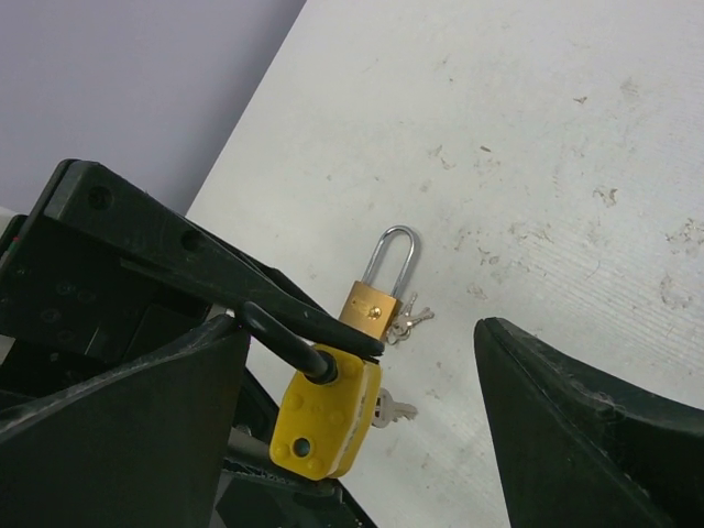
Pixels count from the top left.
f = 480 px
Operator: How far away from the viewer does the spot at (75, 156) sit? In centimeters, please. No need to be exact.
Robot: Around 63 centimeters.
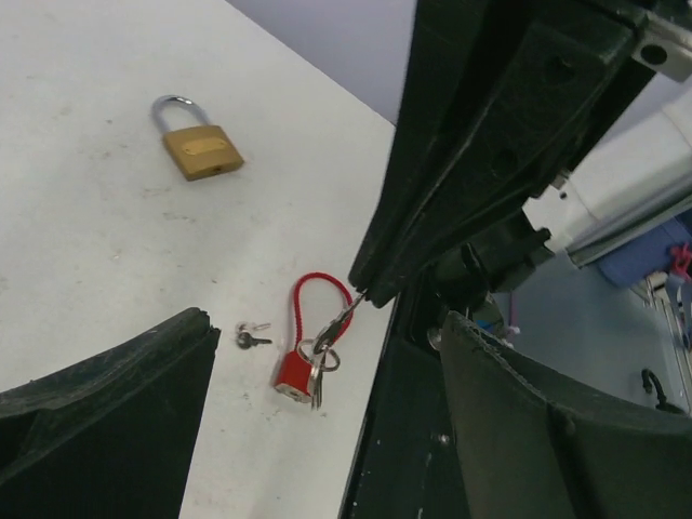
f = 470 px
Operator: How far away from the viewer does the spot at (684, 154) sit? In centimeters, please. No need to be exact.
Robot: Around 38 centimeters.
